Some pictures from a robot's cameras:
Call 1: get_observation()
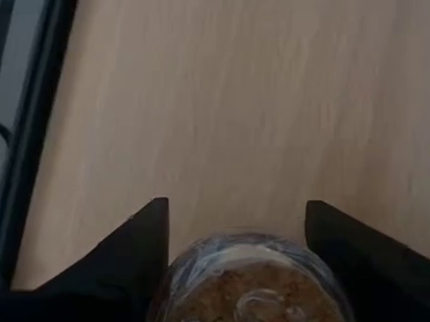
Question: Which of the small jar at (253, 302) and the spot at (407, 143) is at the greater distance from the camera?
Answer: the spot at (407, 143)

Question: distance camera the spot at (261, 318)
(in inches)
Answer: 2.6 inches

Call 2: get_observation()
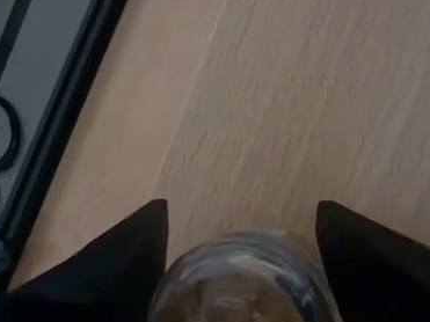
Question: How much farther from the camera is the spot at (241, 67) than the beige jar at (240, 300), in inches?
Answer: 3.0 inches

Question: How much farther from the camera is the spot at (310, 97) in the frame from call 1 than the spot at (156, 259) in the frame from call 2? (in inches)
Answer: 1.5 inches

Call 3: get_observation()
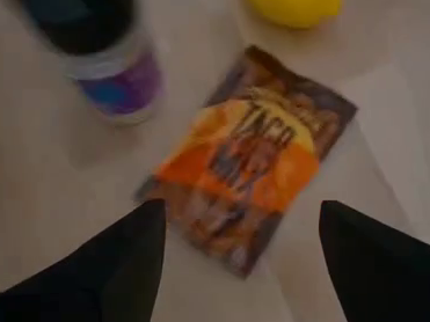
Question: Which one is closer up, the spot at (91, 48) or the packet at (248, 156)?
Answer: the spot at (91, 48)

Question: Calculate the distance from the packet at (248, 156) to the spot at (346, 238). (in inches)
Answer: 6.1 inches

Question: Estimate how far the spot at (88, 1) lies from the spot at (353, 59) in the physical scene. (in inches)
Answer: 7.9 inches

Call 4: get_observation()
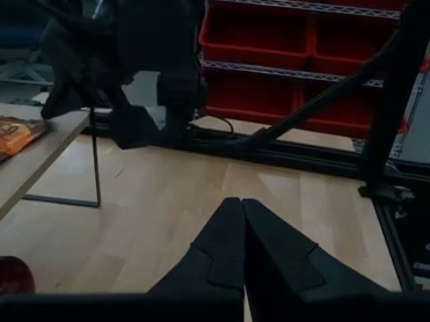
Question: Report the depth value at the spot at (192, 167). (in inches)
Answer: 27.1 inches

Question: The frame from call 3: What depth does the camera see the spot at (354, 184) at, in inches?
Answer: 10.0 inches

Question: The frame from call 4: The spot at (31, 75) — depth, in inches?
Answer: 121.6 inches

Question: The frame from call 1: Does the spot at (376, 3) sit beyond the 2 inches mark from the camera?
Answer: yes

